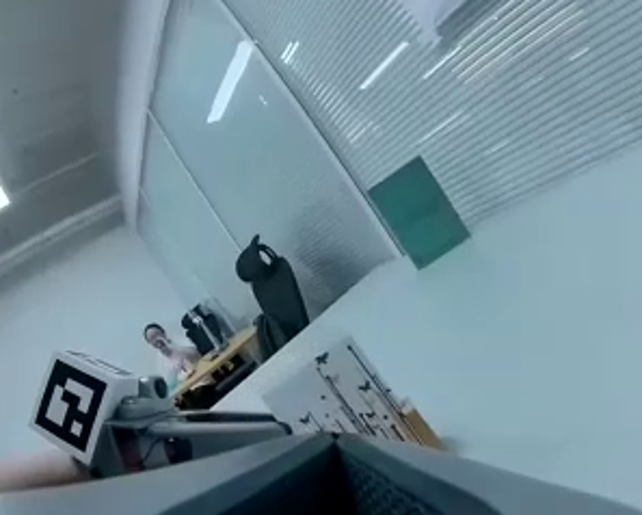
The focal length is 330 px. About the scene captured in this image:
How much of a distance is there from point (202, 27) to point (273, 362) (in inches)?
60.35

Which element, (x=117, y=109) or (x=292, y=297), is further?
(x=117, y=109)

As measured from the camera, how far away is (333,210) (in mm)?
1362

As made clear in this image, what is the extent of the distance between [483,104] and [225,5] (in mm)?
1128

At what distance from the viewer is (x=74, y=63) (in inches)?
96.84

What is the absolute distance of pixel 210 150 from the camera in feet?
5.96

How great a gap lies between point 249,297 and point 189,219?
80.1cm

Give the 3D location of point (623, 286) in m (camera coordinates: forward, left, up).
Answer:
(0.259, -0.312, -0.027)

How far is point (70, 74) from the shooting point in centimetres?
252.9

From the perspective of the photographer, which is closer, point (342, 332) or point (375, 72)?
point (342, 332)

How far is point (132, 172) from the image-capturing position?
2.93 metres

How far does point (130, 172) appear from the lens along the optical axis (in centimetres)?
295.5

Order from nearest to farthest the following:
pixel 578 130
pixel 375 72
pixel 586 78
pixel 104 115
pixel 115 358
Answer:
1. pixel 586 78
2. pixel 578 130
3. pixel 375 72
4. pixel 104 115
5. pixel 115 358

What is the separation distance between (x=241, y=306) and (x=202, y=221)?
762mm

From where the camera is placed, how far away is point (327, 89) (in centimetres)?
107.7

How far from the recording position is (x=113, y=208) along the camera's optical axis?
3.74m

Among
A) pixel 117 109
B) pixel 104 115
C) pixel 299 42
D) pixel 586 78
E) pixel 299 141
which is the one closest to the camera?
pixel 586 78

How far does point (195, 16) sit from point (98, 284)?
11.129ft

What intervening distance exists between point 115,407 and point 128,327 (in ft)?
13.36

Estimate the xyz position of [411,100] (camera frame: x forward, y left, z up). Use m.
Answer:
(0.898, -0.263, 0.467)

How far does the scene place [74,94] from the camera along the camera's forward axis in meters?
2.79

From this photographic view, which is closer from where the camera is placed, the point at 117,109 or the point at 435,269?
the point at 435,269

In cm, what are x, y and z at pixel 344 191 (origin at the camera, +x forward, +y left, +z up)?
(126.6, -9.2, 26.0)
